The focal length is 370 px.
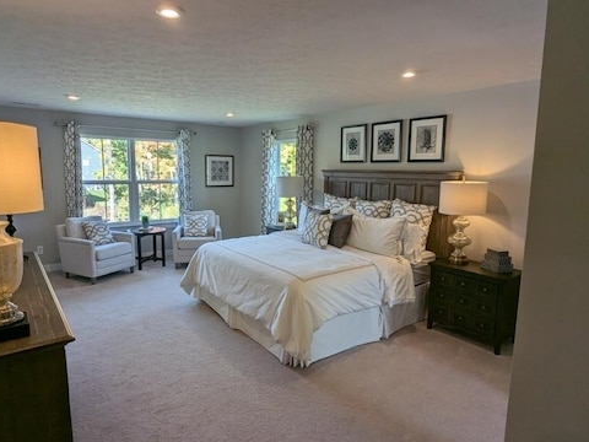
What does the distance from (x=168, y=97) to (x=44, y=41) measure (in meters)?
1.85

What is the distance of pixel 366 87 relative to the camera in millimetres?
3662

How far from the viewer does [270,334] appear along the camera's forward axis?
10.5ft

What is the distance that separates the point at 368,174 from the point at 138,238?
3.73 m

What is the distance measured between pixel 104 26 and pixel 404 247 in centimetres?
323

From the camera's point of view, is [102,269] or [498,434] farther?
[102,269]

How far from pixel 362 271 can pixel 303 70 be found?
1792 millimetres

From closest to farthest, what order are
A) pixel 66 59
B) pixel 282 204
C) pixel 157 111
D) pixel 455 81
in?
pixel 66 59 → pixel 455 81 → pixel 157 111 → pixel 282 204

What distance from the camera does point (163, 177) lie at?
647 centimetres

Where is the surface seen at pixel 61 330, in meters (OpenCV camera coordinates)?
(-0.99, 0.47, 1.52)

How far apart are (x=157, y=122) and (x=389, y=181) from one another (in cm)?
406

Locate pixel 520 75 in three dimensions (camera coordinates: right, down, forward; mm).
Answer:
(1909, -1231, 3183)

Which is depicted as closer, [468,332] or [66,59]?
[66,59]

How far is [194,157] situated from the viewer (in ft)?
21.9

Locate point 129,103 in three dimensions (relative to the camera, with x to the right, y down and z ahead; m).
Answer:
(-2.10, -1.49, 4.55)

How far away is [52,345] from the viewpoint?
4.64 feet

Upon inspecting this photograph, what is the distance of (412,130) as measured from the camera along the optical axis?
4304 millimetres

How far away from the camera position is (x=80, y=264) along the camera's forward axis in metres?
4.88

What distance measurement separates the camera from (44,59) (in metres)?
2.69

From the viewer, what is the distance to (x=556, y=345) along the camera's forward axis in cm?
123

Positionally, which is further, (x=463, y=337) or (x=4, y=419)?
(x=463, y=337)

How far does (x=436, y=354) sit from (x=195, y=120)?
5.11 m

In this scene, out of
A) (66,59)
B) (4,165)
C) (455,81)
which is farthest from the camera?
(455,81)
